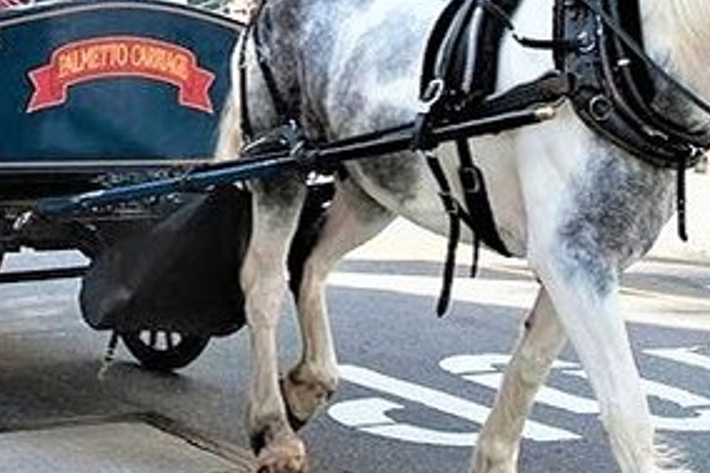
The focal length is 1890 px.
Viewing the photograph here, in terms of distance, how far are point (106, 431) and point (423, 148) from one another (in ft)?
7.38

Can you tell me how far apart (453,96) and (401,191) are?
0.65 m

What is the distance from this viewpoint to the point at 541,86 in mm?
5534

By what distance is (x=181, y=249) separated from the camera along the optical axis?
7.08 m

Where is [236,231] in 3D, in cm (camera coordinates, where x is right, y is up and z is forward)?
(-45, 2, 720)

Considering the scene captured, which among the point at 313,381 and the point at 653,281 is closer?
the point at 313,381

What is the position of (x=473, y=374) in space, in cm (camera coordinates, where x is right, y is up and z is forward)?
(56, -64, 897)

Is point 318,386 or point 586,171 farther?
point 318,386

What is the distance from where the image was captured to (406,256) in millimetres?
13190

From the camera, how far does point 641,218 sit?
5.48m

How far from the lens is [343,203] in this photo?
7111 millimetres

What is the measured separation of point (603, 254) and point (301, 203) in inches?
70.0

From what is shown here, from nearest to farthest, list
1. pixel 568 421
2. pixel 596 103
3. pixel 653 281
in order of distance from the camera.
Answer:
1. pixel 596 103
2. pixel 568 421
3. pixel 653 281

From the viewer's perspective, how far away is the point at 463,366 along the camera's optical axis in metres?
9.15

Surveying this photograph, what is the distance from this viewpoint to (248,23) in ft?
24.1

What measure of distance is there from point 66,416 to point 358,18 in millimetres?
2203

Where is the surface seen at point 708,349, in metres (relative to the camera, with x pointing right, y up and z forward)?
(1.82, -0.58, 9.89)

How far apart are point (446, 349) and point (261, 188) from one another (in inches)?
114

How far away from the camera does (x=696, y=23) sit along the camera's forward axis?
5.41 m

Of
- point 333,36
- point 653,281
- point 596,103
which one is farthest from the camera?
point 653,281

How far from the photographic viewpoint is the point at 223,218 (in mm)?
7156

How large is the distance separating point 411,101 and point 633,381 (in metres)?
1.30
